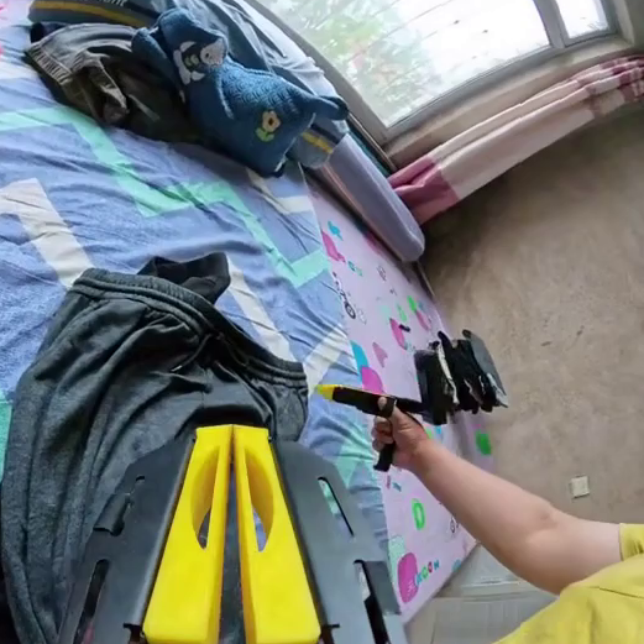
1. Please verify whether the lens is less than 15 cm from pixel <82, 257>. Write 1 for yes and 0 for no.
0
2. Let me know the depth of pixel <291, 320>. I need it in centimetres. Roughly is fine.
57 cm.
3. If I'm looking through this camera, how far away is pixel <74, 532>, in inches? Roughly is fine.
6 in.
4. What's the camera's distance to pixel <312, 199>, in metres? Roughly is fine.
1.12 m.
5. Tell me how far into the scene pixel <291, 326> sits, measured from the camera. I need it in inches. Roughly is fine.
22 in.
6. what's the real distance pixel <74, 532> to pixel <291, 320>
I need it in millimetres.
448 mm.
